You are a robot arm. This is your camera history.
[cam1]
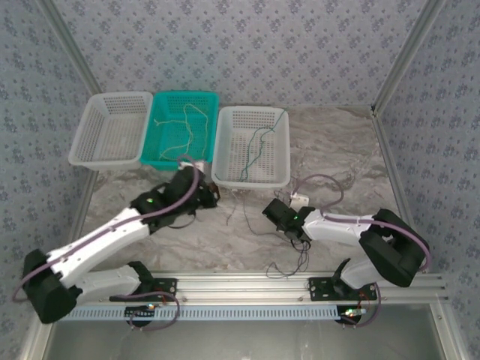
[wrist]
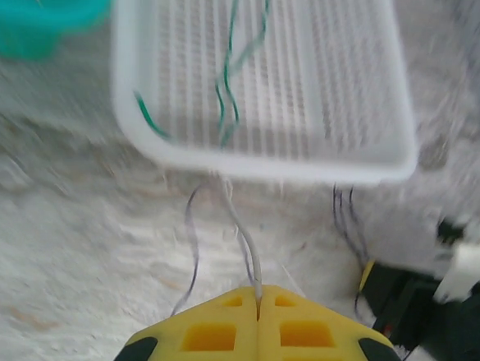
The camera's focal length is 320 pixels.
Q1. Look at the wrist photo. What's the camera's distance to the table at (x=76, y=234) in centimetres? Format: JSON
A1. {"answer_cm": 24.6}

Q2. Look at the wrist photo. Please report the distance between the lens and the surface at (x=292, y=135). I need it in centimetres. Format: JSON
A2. {"answer_cm": 35.6}

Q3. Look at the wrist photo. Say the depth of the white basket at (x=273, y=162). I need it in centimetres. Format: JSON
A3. {"answer_cm": 21.4}

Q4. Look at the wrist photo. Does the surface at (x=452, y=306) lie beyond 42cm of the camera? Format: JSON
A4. {"answer": false}

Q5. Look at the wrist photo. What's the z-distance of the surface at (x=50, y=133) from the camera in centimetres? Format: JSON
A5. {"answer_cm": 25.4}

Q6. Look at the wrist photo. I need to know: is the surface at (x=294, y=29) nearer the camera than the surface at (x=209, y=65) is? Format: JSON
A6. {"answer": false}

